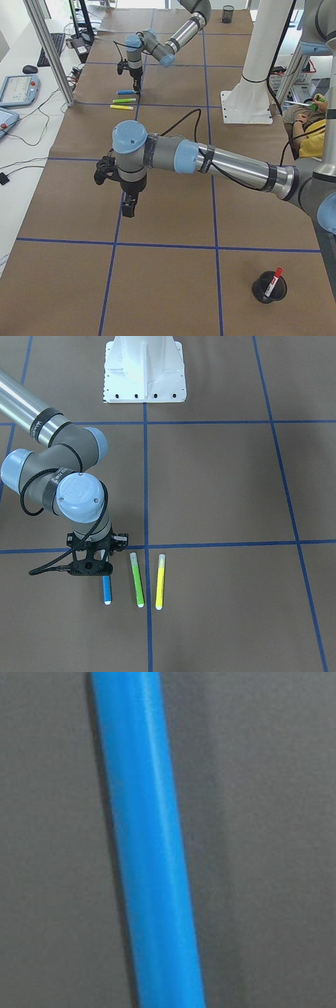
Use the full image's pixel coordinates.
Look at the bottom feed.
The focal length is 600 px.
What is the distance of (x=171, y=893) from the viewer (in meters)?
0.14

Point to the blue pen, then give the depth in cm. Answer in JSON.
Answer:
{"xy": [146, 873], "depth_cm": 13.7}

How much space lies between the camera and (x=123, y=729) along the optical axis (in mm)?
134

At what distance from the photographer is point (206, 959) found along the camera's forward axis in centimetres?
15.3

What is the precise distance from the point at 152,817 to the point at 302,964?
0.06 meters

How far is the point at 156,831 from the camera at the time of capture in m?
0.14

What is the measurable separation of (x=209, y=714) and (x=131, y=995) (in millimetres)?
73

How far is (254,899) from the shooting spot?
152 mm

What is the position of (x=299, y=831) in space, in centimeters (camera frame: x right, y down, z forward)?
(3.3, -0.2, 15.2)

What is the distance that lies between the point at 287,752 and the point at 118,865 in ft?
0.17

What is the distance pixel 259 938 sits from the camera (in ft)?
0.50

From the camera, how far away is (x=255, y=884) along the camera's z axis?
0.15m

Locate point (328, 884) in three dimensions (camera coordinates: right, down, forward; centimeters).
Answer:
(4.1, 1.1, 15.3)

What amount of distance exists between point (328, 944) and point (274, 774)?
45mm

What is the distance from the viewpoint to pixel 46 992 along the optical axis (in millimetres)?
151
